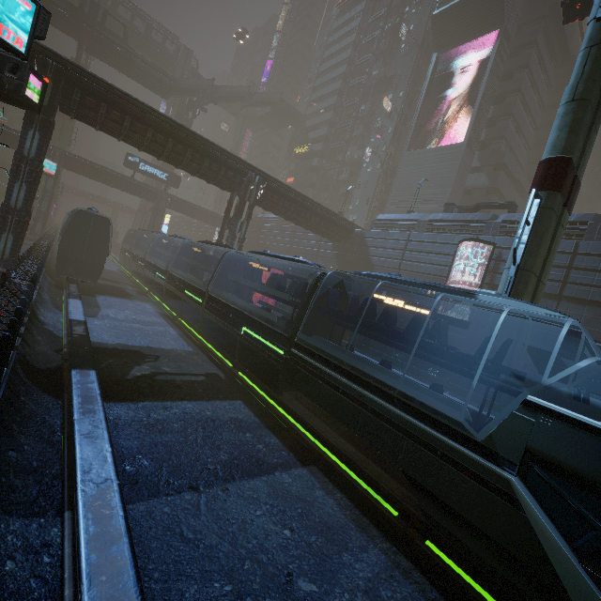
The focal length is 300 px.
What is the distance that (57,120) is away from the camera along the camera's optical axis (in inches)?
1816

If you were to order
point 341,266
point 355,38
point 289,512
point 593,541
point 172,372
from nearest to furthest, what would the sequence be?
point 593,541, point 289,512, point 172,372, point 341,266, point 355,38

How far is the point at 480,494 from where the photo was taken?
18.7ft

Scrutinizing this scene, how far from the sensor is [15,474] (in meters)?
5.43

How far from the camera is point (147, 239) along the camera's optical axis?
3378cm

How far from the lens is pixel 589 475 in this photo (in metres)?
4.66

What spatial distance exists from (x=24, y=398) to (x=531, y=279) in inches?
578

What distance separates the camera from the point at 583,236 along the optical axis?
19234 mm

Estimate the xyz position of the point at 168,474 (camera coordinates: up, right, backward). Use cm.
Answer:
(-411, -311, -709)

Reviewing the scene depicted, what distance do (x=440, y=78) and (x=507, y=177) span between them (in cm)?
2006

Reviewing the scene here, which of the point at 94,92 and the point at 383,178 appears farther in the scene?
the point at 383,178

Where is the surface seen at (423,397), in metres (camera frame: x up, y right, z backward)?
(-2.16, 2.74, -6.67)

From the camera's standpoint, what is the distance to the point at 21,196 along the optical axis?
17.3 metres

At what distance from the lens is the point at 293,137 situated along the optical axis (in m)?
69.0

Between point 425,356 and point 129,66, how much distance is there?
6089 cm

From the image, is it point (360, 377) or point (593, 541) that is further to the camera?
point (360, 377)

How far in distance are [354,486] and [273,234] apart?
40752 millimetres

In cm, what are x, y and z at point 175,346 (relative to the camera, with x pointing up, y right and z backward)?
(-251, -691, -1656)

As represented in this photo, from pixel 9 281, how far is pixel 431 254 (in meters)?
27.3

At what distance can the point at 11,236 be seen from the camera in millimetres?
17391

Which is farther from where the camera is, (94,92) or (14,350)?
(94,92)

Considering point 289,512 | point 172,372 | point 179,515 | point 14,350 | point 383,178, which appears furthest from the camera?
point 383,178

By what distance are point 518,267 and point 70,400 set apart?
43.7 feet
